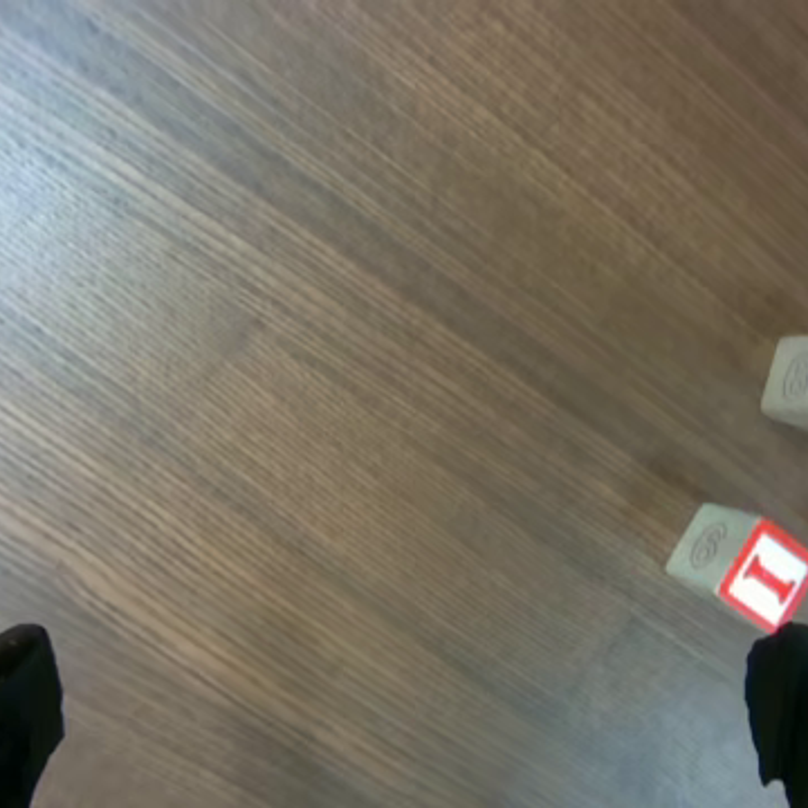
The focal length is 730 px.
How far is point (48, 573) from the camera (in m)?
0.217
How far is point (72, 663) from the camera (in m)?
0.219
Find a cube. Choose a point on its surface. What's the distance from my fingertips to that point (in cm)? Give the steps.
Where the fingertips would meet: at (410, 663), depth: about 9.5 cm
Cube: at (737, 559), depth: about 23.5 cm
Ahead = object depth - fingertip depth = 23.5 - 9.5 = 14.0 cm
Right of the fingertips: about 10.4 cm
Down from the fingertips: about 1.6 cm
Distance = sqrt(ahead^2 + right^2 + down^2) = sqrt(14.0^2 + 10.4^2 + 1.6^2) = 17.5 cm
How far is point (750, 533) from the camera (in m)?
0.236
